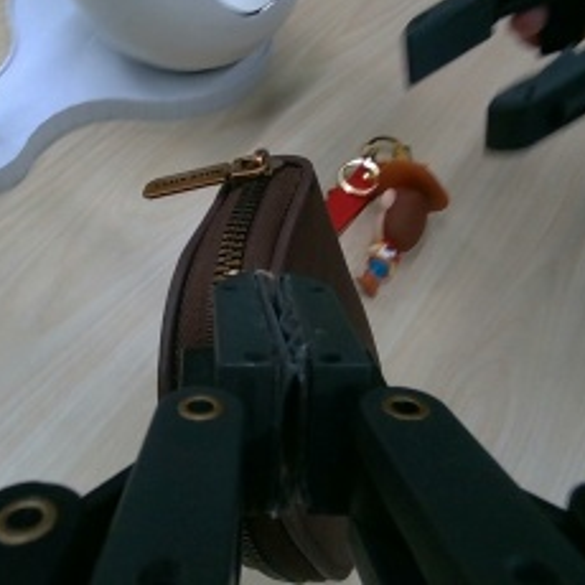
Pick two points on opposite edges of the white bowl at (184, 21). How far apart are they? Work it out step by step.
True size ~ 9.9 cm
Edges: (92, 22), (283, 22)
Size in the image = 283 - 92 = 191 px
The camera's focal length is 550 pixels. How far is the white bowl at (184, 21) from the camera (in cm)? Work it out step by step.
Depth = focal length * true size / size in the image = 550 * 9.9 / 191 = 28.5 cm
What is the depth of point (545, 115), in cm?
17.5
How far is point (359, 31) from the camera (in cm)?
38.9
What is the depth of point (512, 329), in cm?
28.4
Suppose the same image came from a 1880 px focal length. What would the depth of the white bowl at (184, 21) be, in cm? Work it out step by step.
Depth = focal length * true size / size in the image = 1880 * 9.9 / 191 = 97.4 cm
